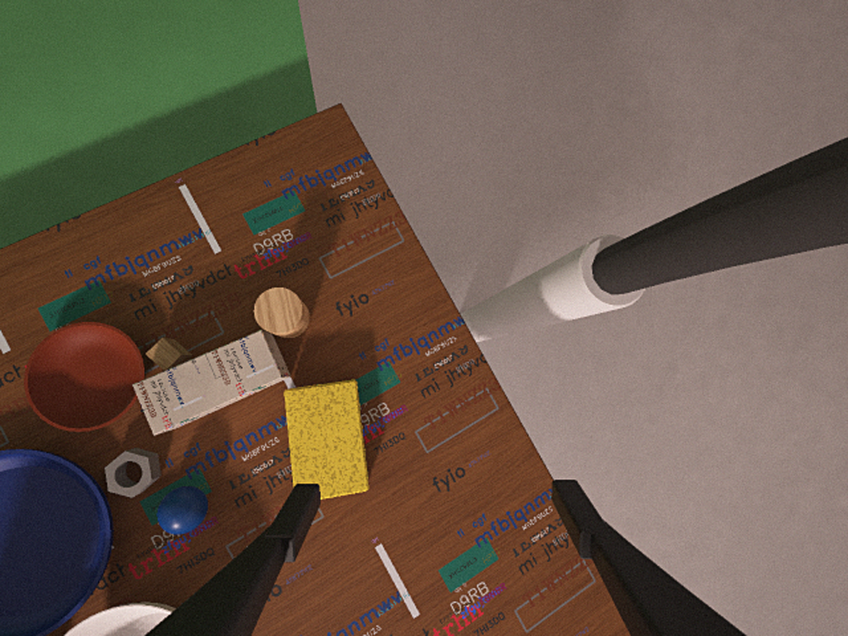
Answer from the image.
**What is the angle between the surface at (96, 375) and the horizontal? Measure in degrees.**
0

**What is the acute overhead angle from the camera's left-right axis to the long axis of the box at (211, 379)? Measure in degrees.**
25

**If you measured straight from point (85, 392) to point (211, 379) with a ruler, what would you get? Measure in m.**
0.143

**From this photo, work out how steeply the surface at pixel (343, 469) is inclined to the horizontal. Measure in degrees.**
0

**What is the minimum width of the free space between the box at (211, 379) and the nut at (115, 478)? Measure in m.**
0.031

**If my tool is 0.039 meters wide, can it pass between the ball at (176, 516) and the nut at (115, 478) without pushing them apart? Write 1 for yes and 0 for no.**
0

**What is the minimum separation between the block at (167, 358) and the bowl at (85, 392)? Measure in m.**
0.006

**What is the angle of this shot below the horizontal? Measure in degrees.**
79

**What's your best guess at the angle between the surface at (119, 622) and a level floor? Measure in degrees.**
51

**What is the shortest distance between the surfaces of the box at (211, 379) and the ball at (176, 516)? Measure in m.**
0.056

